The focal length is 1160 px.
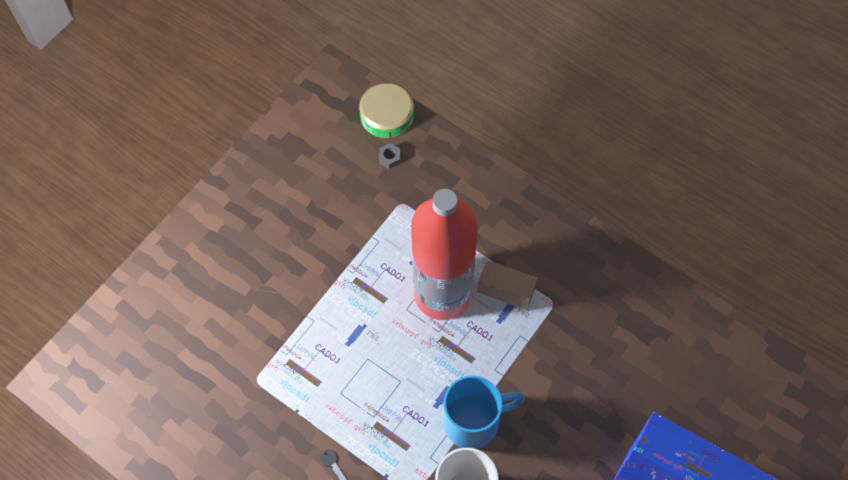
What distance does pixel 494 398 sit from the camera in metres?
1.60

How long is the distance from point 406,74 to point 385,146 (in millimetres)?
1039

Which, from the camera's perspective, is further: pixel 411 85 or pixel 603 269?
pixel 411 85

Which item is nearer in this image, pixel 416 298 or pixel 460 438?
pixel 460 438

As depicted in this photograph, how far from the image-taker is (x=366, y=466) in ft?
5.31

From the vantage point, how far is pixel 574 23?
287.4cm

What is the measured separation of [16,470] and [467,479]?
1232 millimetres

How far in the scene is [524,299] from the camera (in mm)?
1678

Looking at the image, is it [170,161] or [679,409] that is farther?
[170,161]

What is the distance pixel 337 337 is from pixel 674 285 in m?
0.51

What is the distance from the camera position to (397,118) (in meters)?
1.81

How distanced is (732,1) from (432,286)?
5.410 feet

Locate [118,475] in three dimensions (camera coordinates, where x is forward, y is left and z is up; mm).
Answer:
(1615, 426, -329)

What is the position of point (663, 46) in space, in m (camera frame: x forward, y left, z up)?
(2.844, -0.589, 0.476)

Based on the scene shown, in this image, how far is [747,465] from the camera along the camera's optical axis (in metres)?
1.41

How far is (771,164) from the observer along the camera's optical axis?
2706 millimetres

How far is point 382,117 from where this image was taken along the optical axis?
1.81m
